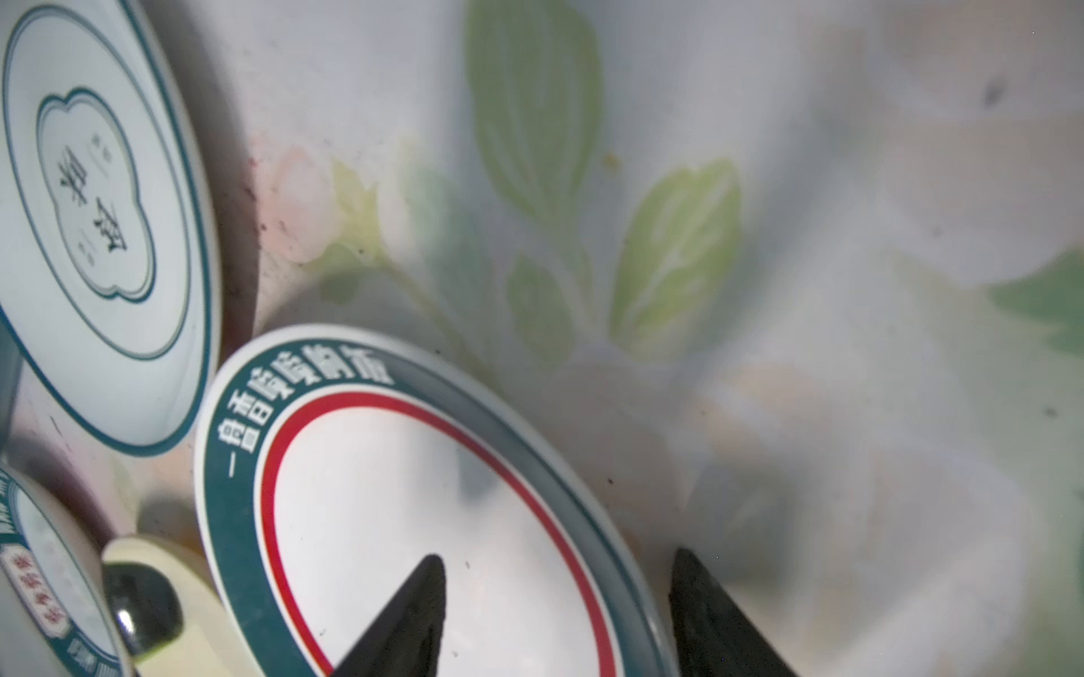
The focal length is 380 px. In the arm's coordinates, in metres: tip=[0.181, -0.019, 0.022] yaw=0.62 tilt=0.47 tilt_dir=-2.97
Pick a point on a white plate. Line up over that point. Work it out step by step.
White plate: at (110, 290)
Going straight down, the gripper lands at: (555, 552)
Offset right in the image ≈ -0.204 m
Offset up in the image ≈ 0.056 m
Image right, in the arm's axes = (cos(yaw), sin(yaw)) = (cos(0.62), sin(0.62)) = (0.814, 0.581)
Image up, in the arm's axes = (-sin(yaw), cos(yaw)) = (-0.581, 0.814)
Move = offset right × image right + offset up × image up = -0.204 × (0.814, 0.581) + 0.056 × (-0.581, 0.814) = (-0.199, -0.073) m
New position = tip + move = (0.181, -0.019) + (-0.199, -0.073) = (-0.018, -0.092) m
Length of the move = √((-0.199)² + (-0.073)²) = 0.212 m
Lined up already (within 0.02 m)? 0.212 ≥ 0.02, so no
